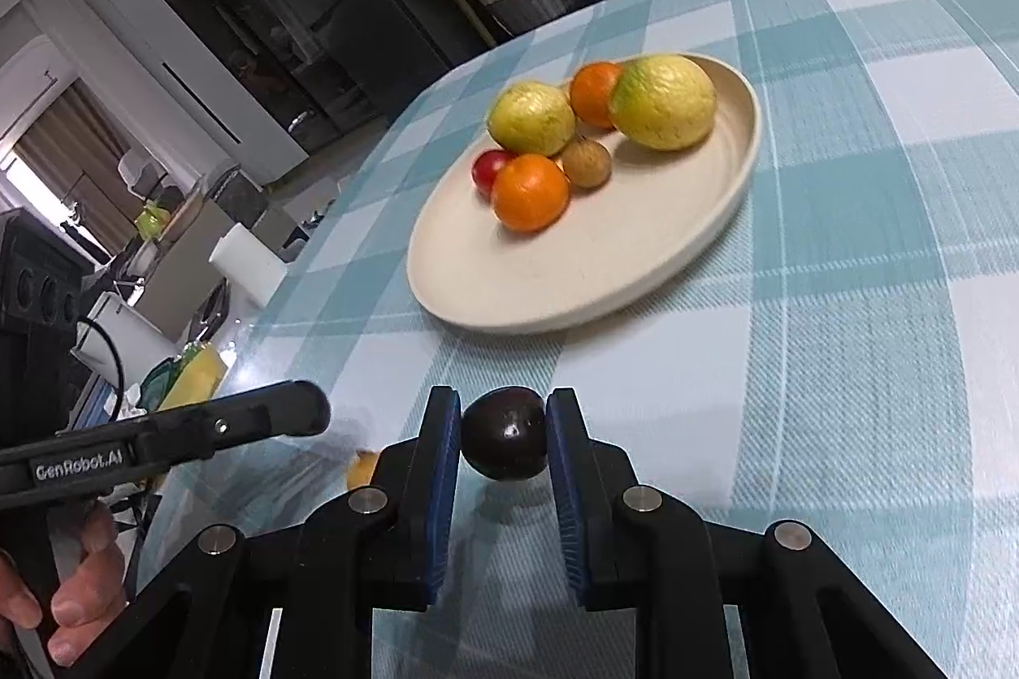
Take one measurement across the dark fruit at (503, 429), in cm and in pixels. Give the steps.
Physical span ≈ 2.4 cm
Opposite edges: (503, 388), (503, 480)
Apparent span = 480 - 388 = 92 px
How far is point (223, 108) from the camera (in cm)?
273.5
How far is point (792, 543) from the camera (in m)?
0.061
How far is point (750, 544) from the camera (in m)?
0.068
